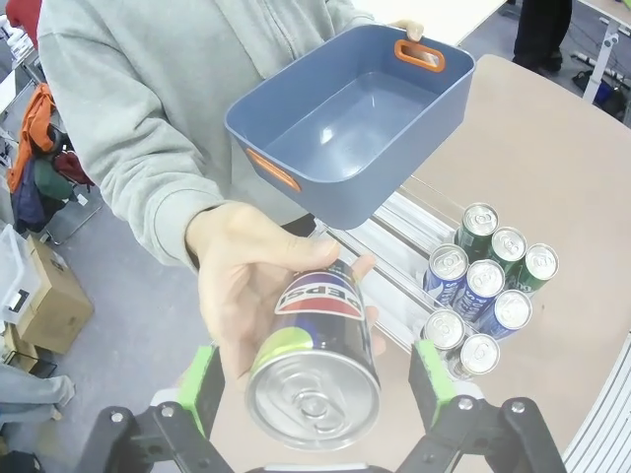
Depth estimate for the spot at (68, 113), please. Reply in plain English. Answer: It's about 35.5 centimetres away.
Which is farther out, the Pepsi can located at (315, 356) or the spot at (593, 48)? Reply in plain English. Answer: The spot at (593, 48), I'd say.
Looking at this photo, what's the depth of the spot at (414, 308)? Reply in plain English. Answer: Roughly 55.4 centimetres from the viewpoint.
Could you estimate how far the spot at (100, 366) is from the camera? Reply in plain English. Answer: Around 157.3 centimetres.
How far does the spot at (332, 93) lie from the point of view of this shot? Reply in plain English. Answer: It's 49.4 centimetres away.
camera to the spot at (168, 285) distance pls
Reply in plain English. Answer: Estimated at 171.3 centimetres.
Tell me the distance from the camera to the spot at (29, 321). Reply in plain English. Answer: The camera is 137.2 centimetres from the spot at (29, 321).
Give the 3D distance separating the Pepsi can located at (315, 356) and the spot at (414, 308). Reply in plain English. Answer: About 44.6 centimetres, straight-line.
